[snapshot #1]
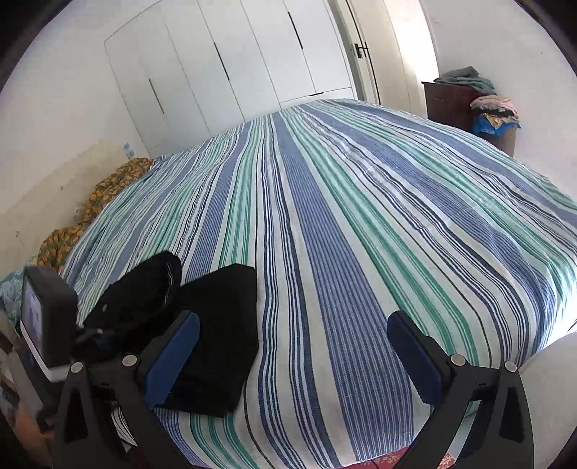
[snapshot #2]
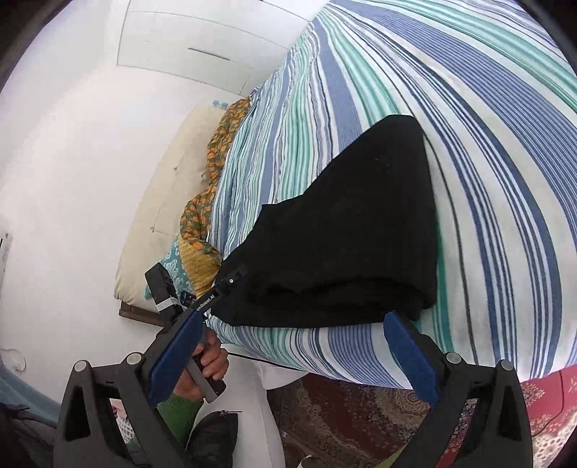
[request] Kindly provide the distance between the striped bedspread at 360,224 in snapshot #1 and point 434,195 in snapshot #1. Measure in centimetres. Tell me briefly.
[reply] It comes to 14.3 cm.
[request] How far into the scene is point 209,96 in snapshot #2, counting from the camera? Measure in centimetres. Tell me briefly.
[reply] Somewhere near 187.2 cm.
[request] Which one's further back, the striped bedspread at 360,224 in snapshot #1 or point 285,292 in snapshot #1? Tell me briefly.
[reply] I'd go with the striped bedspread at 360,224 in snapshot #1.
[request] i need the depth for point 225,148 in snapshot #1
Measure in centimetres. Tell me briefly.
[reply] It's roughly 101.2 cm from the lens.
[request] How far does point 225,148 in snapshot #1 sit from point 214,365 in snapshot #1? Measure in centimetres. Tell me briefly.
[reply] approx 106.8 cm
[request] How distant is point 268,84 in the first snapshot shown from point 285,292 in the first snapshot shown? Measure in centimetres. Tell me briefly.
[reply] Approximately 229.9 cm.
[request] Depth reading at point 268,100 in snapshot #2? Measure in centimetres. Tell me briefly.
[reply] Point 268,100 in snapshot #2 sits about 99.9 cm away.
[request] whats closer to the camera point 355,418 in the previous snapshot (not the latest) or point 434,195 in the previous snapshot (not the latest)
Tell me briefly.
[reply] That would be point 355,418 in the previous snapshot (not the latest).
